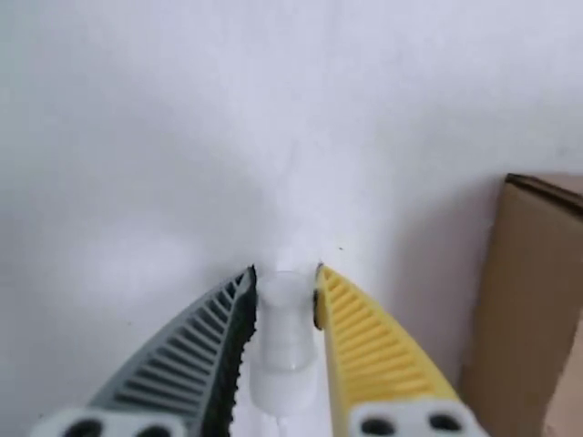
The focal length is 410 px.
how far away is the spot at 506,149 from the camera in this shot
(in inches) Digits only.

5.2

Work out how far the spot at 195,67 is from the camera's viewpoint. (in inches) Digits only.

4.7

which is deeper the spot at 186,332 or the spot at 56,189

spot at 56,189

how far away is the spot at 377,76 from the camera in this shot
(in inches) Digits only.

4.9

